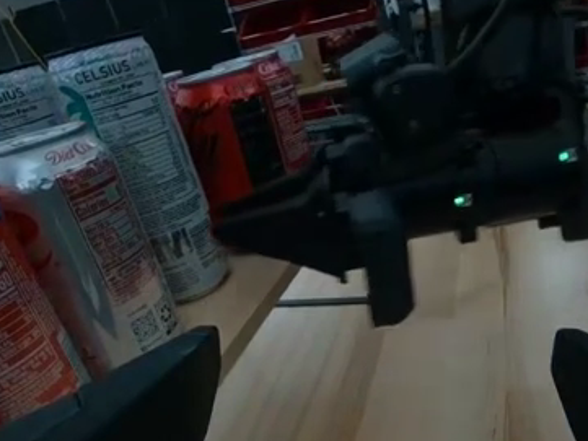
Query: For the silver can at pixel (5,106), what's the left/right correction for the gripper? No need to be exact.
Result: left by 20 cm
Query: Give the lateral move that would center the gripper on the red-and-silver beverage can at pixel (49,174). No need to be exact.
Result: left by 14 cm
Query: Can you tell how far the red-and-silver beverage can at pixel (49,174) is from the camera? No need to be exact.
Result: roughly 23 cm
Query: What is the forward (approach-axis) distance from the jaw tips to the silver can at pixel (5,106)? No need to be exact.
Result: roughly 21 cm
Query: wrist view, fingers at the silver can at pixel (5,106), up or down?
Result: up
